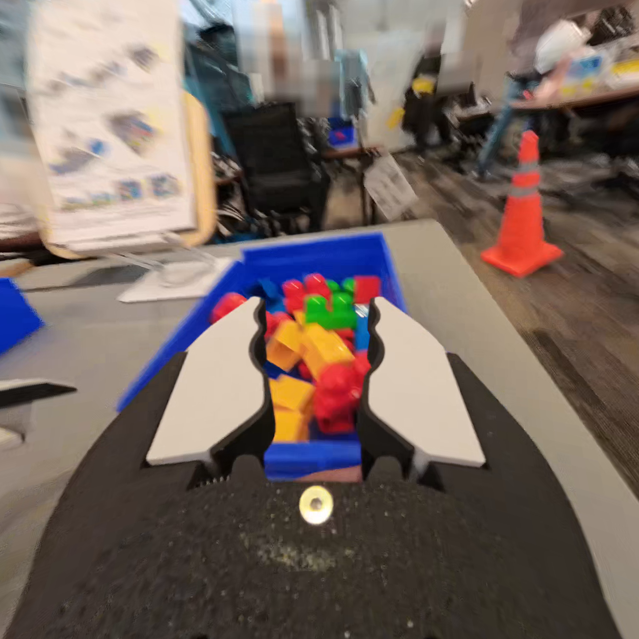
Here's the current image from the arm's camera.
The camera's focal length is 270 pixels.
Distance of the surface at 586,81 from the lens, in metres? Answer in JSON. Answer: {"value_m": 1.715}
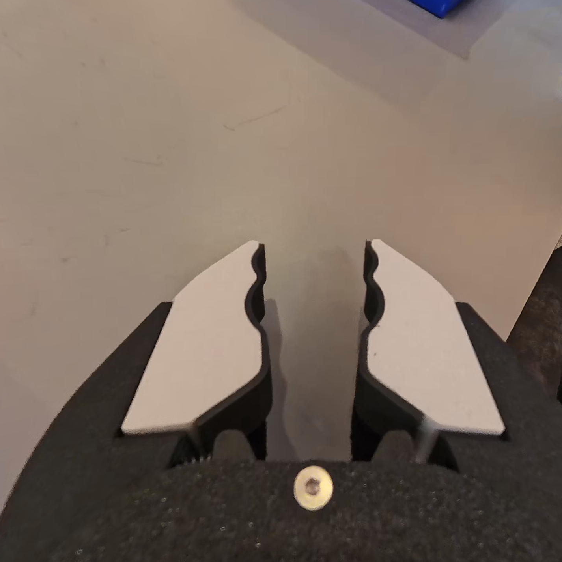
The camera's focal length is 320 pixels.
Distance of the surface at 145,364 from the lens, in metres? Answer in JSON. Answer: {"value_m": 0.079}
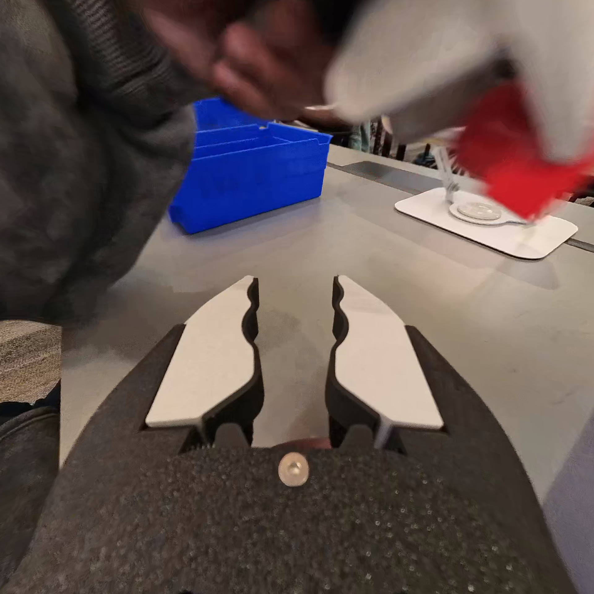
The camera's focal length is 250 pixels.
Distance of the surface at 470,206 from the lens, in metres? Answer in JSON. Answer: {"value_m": 0.416}
